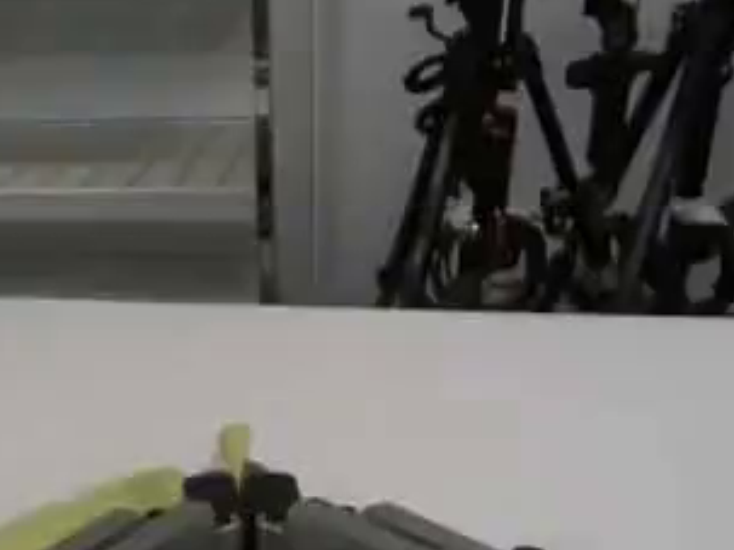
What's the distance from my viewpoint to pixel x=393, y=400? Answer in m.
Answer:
0.398 m, roughly.
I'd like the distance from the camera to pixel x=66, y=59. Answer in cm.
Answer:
Roughly 122.4 cm.
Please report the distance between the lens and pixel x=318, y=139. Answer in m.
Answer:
Approximately 1.393 m.
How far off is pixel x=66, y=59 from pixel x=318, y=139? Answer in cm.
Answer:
My estimate is 43.6 cm.
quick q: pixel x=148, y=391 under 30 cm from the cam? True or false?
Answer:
False.
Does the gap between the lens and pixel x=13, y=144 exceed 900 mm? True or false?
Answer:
True.
